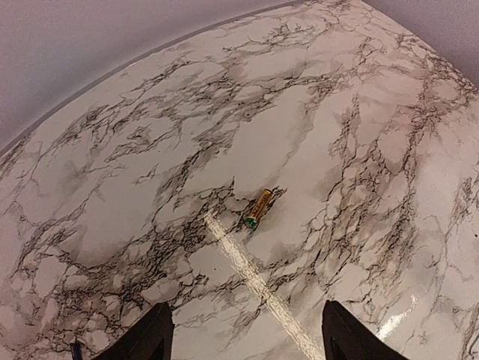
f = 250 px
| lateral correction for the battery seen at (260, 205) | right by 14 millimetres |
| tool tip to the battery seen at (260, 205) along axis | 158 millimetres |
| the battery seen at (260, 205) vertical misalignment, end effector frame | down by 34 millimetres |
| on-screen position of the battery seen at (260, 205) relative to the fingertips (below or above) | above |
